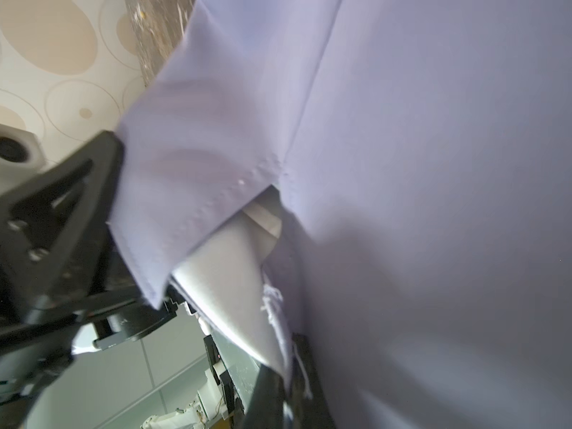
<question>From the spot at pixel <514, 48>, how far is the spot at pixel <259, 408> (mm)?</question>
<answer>91</answer>
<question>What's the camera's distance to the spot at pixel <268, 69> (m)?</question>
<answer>0.09</answer>
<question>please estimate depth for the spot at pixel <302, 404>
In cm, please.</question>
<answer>6</answer>
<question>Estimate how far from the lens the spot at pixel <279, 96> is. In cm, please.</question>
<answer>8</answer>
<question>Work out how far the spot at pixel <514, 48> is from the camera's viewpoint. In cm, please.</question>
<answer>4</answer>
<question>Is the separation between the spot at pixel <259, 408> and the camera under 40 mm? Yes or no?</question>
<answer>No</answer>
